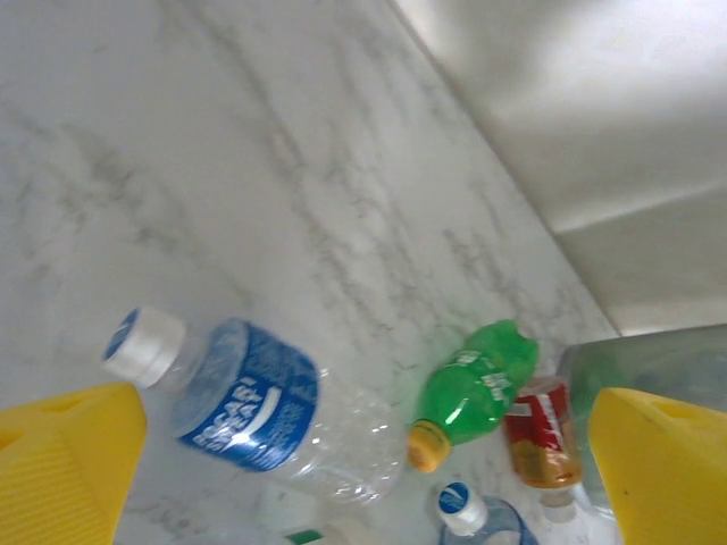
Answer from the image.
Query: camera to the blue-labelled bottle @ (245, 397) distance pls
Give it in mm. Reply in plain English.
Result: Looking through the camera, the blue-labelled bottle @ (245, 397) is about 188 millimetres away.
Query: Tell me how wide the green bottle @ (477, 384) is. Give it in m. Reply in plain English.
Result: The true width of the green bottle @ (477, 384) is 0.058 metres.
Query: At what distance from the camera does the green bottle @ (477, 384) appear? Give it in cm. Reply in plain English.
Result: The z-distance from the camera to the green bottle @ (477, 384) is 32.8 centimetres.
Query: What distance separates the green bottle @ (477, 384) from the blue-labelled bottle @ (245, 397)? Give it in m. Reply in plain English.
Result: Straight-line distance, the green bottle @ (477, 384) to the blue-labelled bottle @ (245, 397): 0.197 metres.
